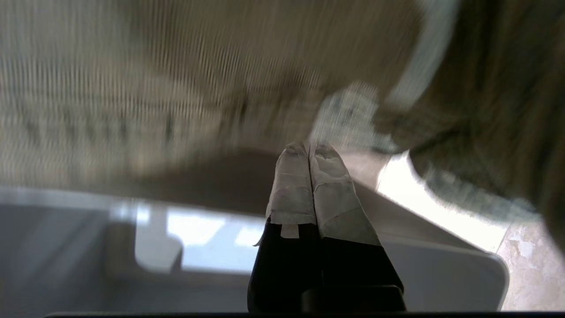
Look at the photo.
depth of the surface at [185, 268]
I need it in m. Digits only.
0.466
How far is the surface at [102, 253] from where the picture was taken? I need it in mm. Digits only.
401
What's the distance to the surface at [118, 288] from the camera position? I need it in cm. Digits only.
40.8
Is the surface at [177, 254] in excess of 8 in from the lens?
yep
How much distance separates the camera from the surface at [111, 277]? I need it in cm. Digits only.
41.6
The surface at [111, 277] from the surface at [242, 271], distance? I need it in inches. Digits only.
7.8
